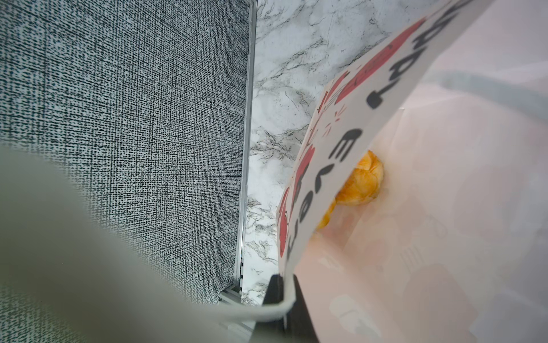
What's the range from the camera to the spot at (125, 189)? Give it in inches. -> Around 11.7 in
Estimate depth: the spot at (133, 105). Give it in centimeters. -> Around 29.4 cm
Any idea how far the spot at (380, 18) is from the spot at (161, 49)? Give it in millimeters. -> Around 361 mm
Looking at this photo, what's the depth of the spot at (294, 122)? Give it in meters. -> Around 0.376 m
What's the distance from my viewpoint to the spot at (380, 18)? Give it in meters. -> Around 0.305 m
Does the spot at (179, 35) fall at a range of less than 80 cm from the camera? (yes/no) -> Yes
